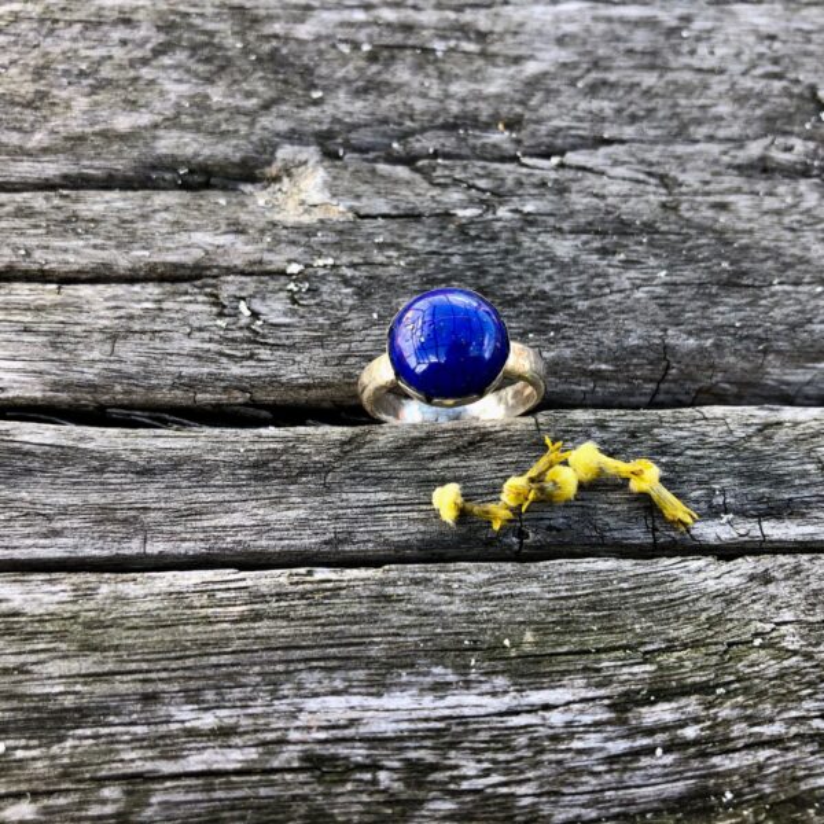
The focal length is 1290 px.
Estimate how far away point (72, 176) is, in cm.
16.6
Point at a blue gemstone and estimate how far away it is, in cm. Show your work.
Pixel: (448, 345)
Edge pixels: (387, 346), (508, 342)
Span in pixels = sqrt((508 - 387)^2 + (346 - 342)^2) = 121 px
Actual span ≈ 1.4 cm
Distance from the camera = focal length * actual span / span in pixels = 1290 * 1.4 / 121 = 14.9 cm
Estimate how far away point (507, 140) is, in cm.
17.4
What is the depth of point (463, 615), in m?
0.139
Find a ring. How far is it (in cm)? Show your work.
Pixel: (451, 364)
Edge pixels: (363, 371), (543, 361)
Span in pixels = sqrt((543 - 363)^2 + (371 - 361)^2) = 180 px
Actual span ≈ 2.0 cm
Distance from the camera = focal length * actual span / span in pixels = 1290 * 2.0 / 180 = 14.3 cm
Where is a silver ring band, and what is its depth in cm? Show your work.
Pixel: (485, 408)
Edge pixels: (361, 400), (545, 385)
Span in pixels = sqrt((545 - 361)^2 + (400 - 385)^2) = 185 px
Actual span ≈ 2.2 cm
Distance from the camera = focal length * actual span / span in pixels = 1290 * 2.2 / 185 = 15.3 cm
